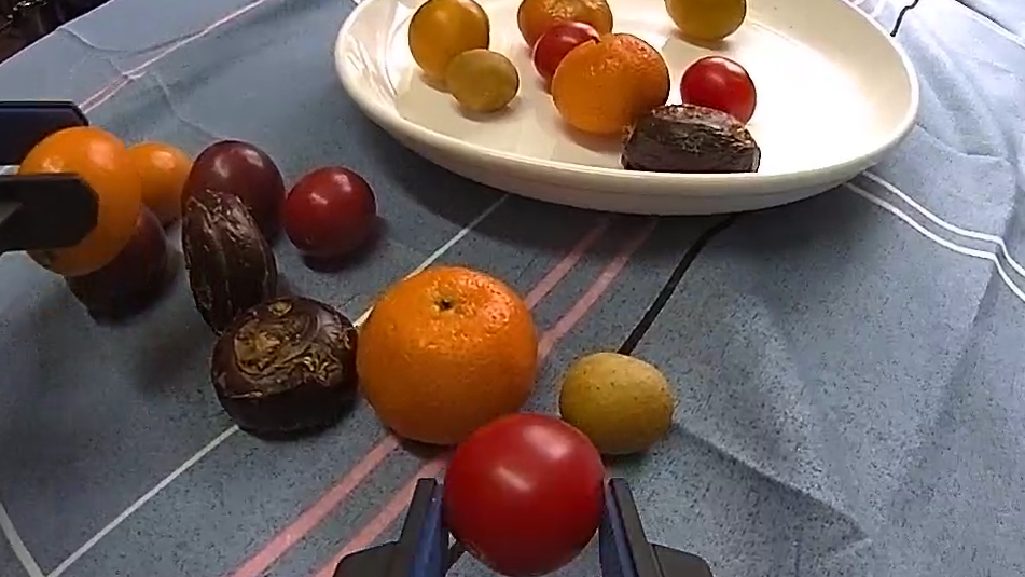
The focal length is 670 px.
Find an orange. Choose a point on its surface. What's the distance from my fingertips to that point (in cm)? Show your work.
Where the fingertips would meet: pixel (531, 513), depth ~ 12.9 cm
Orange: pixel (452, 339), depth ~ 15.0 cm
Ahead = object depth - fingertip depth = 15.0 - 12.9 = 2.1 cm
Right of the fingertips ~ -1.8 cm
Down from the fingertips ~ -3.5 cm
Straight-line distance = sqrt(ahead**2 + right**2 + down**2) = sqrt(2.1**2 + (-1.8)**2 + (-3.5)**2) = 4.5 cm
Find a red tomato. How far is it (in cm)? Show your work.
Location: (523, 490)
Edge pixels: (524, 413), (524, 576)
Size in pixels = 576 - 413 = 163 px
Real size ~ 2.9 cm
Distance from the camera = focal length * real size / size in pixels = 670 * 2.9 / 163 = 11.9 cm
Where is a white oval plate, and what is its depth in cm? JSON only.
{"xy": [834, 85], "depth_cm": 26.8}
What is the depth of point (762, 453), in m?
0.156
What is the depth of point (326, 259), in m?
0.218
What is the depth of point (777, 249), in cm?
21.1
